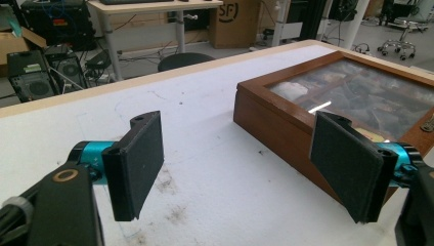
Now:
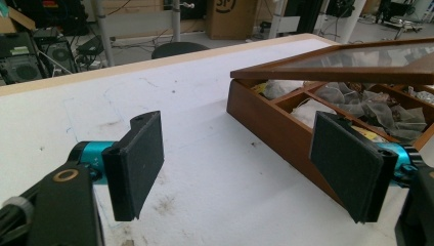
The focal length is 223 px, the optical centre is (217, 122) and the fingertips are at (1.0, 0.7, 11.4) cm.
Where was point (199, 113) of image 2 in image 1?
[206, 123]
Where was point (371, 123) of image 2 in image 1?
[377, 127]
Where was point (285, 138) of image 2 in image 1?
[291, 145]
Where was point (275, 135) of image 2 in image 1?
[282, 142]
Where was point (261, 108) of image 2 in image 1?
[267, 116]
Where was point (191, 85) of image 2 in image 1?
[198, 96]
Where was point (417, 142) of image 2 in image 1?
[423, 146]
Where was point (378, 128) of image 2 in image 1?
[385, 132]
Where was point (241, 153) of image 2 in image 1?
[248, 161]
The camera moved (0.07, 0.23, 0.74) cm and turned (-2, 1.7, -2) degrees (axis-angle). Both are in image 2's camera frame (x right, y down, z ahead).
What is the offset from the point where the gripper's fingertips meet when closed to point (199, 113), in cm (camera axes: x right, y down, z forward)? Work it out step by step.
In image 1: (206, 123)
Lens distortion: small
With the camera's turn undone = (206, 123) rotated by (2, -1.7, 2) degrees = (199, 115)
Disparity in y = 115 - 113 = 2 px, too small to triangulate
Depth by eye ~ 31.1 cm
Right of the camera = (x - centre x) * depth / focal length = (199 - 217) * 31.1 / 223 = -2.5 cm
Down from the camera = (y - centre y) * depth / focal length = (113 - 122) * 31.1 / 223 = -1.3 cm
From the fingertips = (right, down, depth) - fingertips = (-2.5, -1.3, 31.1) - (1.0, 0.7, 11.4) = (-3.5, -2.0, 19.7) cm
Between the fingers? no
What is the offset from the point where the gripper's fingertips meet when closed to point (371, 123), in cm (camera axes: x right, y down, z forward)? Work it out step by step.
In image 1: (377, 127)
Lens distortion: small
With the camera's turn undone = (377, 127) rotated by (2, -1.7, 2) degrees = (367, 125)
Disparity in x = 367 - 371 = -4 px, too small to triangulate
Depth by eye ~ 24.9 cm
Right of the camera ~ 17.4 cm
Down from the camera ~ 0.1 cm
From the fingertips = (right, down, depth) - fingertips = (17.4, 0.1, 24.9) - (1.0, 0.7, 11.4) = (16.4, -0.6, 13.5) cm
Between the fingers? no
